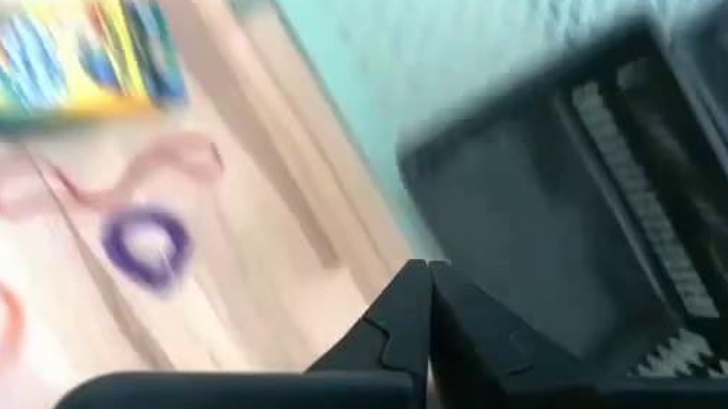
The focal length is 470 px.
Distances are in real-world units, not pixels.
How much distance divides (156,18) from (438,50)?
0.736ft

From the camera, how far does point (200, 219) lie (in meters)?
0.329

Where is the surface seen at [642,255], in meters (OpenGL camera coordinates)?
(0.133, -0.024, -0.217)

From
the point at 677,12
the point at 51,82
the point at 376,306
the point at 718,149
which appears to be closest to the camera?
the point at 376,306

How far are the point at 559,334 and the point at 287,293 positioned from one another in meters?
0.190

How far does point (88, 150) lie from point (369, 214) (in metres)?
0.193

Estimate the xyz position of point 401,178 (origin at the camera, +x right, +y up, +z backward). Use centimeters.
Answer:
(1.6, 1.1, -19.6)

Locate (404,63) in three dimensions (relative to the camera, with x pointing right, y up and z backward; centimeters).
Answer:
(1.7, 6.0, -19.9)

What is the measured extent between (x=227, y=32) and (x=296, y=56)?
0.050 meters

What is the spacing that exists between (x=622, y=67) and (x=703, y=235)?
0.078 m

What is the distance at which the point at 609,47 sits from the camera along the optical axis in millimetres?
178

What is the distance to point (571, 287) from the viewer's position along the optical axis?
21.1 cm

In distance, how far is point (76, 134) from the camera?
1.041ft

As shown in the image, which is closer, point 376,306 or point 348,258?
point 376,306

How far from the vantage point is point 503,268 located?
0.204 metres

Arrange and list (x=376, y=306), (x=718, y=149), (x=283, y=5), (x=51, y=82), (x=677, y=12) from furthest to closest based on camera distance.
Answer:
(x=51, y=82) → (x=677, y=12) → (x=283, y=5) → (x=718, y=149) → (x=376, y=306)

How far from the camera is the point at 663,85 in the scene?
0.168 metres

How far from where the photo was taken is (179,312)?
324 mm

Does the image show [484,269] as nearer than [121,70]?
Yes

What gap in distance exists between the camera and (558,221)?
0.209m

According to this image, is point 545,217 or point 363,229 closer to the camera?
point 545,217

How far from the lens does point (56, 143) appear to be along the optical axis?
1.034ft

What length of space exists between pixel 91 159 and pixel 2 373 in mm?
143
